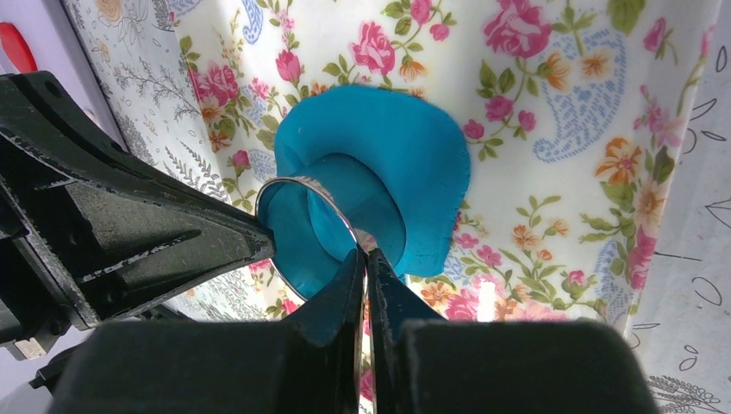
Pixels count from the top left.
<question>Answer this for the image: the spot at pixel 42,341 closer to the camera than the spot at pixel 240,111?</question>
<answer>yes</answer>
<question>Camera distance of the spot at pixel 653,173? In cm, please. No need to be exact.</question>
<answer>It's about 11 cm away.</answer>
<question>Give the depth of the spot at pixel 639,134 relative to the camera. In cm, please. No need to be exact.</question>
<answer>Around 11 cm.</answer>
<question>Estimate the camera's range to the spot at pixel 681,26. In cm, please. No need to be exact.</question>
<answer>It's about 9 cm away.</answer>
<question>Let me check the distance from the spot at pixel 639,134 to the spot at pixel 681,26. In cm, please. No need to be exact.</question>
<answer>About 3 cm.</answer>
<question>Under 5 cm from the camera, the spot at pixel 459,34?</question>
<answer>no</answer>
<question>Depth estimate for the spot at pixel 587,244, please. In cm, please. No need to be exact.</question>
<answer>Maybe 13 cm.</answer>
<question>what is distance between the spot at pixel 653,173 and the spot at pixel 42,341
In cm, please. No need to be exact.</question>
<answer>Roughly 22 cm.</answer>
